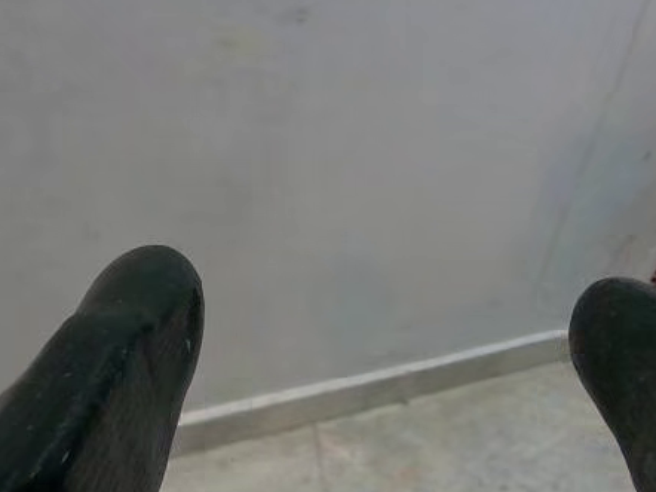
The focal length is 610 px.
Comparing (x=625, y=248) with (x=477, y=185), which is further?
(x=625, y=248)

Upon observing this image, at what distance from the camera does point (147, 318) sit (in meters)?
0.08

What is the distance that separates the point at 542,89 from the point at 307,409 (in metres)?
0.61

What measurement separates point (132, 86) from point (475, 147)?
0.45 meters

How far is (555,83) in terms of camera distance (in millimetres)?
802

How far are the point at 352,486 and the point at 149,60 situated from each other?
2.299ft

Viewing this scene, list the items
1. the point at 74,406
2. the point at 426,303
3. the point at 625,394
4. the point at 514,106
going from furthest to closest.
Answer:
the point at 426,303, the point at 514,106, the point at 625,394, the point at 74,406

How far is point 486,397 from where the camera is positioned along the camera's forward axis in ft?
3.69

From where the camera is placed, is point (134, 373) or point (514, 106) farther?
point (514, 106)

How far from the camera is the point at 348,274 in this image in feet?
2.83

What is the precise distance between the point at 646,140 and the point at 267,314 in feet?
2.11

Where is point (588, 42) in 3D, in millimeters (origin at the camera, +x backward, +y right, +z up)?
(-781, 341, 266)

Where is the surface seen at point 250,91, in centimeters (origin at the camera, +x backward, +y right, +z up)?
(-64.5, -8.3, 16.3)

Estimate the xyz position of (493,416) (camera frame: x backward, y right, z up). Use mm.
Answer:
(-1091, 303, -314)

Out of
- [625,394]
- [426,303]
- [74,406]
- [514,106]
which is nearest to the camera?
[74,406]

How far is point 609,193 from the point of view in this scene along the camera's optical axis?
3.177 feet

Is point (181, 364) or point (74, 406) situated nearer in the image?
point (74, 406)

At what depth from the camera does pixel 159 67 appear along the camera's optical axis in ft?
1.96

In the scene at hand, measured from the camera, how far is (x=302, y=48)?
2.085ft

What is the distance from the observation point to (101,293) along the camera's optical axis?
84 millimetres

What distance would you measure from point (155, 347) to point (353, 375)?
0.96 m

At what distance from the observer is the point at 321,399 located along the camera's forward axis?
100.2 cm

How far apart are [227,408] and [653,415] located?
35.94 inches
